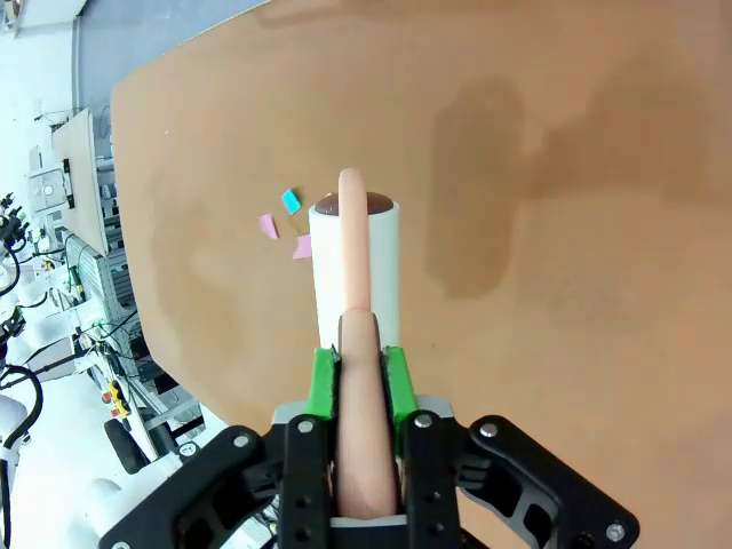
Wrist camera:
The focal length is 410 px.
- In this picture, how far from the camera is the spot at (705,239)? No need to be exact.
- The camera sees the spot at (705,239) at a depth of 17 centimeters.
- In this picture, how far from the camera is the scraps near (291,223)? No need to be exact.
- The camera sees the scraps near (291,223) at a depth of 39 centimeters.
- In this picture, how far from the camera is the roller near (356,269)? No need to be exact.
- The camera sees the roller near (356,269) at a depth of 17 centimeters.
- In this picture, how far from the camera is the spot at (102,209)? No need to be exact.
- The camera sees the spot at (102,209) at a depth of 133 centimeters.
